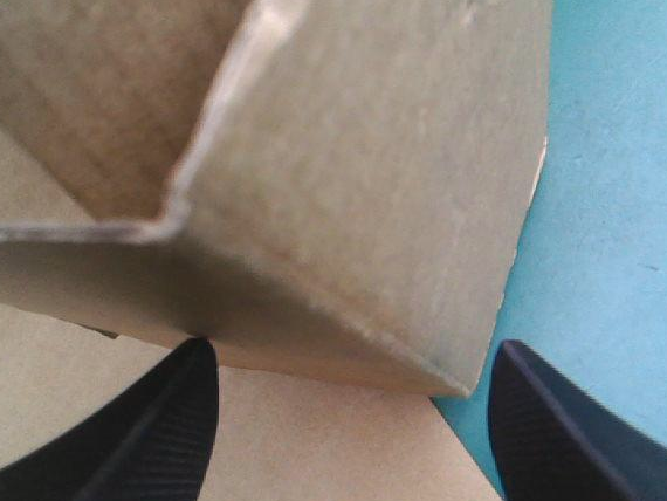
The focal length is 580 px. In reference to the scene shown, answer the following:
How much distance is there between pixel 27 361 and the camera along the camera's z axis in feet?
0.898

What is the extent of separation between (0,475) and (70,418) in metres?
0.204

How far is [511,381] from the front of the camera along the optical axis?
0.106 m

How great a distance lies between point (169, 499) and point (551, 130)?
0.199 meters

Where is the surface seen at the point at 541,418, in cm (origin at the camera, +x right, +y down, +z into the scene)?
(3.4, 2.7, 9.5)

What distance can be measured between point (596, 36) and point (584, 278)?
10.5 centimetres

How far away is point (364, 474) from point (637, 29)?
20.8 centimetres

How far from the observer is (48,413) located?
26.2cm

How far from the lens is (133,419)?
88mm

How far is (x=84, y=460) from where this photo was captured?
77mm

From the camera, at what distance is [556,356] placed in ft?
0.683

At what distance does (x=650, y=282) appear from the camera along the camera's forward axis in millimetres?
207

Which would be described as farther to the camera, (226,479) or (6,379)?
(6,379)

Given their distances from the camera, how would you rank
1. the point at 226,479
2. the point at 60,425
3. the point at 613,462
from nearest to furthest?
the point at 613,462, the point at 226,479, the point at 60,425

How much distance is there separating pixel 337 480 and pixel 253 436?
38mm

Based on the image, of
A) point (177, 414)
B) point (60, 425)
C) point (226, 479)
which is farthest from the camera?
point (60, 425)

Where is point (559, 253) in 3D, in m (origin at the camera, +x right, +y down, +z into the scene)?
(0.086, 0.001, 0.218)

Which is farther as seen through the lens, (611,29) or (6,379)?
(6,379)

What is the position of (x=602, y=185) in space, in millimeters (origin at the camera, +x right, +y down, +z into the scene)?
(103, -25, 221)

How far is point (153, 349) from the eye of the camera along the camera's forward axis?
256 millimetres

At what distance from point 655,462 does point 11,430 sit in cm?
27.0

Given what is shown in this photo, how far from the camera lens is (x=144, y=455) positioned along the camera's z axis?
86 mm

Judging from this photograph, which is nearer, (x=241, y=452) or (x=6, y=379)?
(x=241, y=452)
